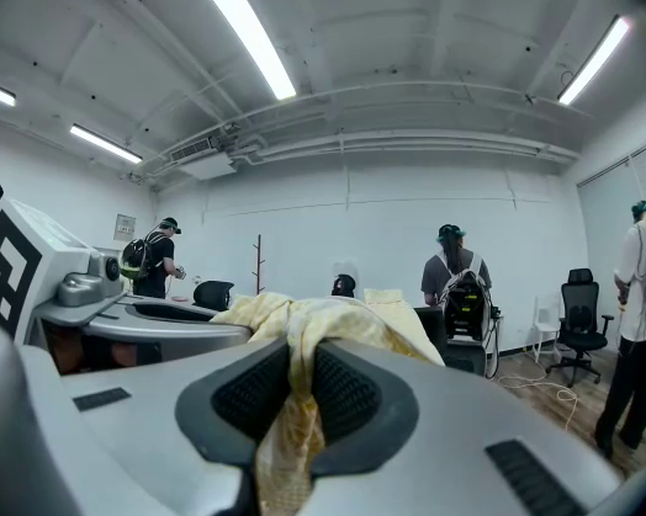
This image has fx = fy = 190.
How far off is pixel column 413, row 280 from whoever took this picture in feet? A rough figure will do. Just the number. Answer: 7
Compare the depth of pixel column 388, row 138 and pixel column 297, row 219. Which is farther? Answer: pixel column 297, row 219
Do you think pixel column 295, row 181 or pixel column 421, row 245 is closer to the camera? Answer: pixel column 421, row 245
Pixel column 313, row 276 — depth in feet? A rough figure will do. Just the number. Answer: 8
What's the distance to pixel column 322, row 166 from the camera position in feet? A rough figure will do. Just the number. Answer: 8
Judging from the image, how far is pixel column 313, row 276 from pixel column 388, row 138 in feet? A rough figure will do. Just the number. Answer: 6
Estimate the real-world distance between pixel column 413, row 280 and pixel column 295, row 181. Give it in feet. A rough figure will do. Just the number. Answer: 7
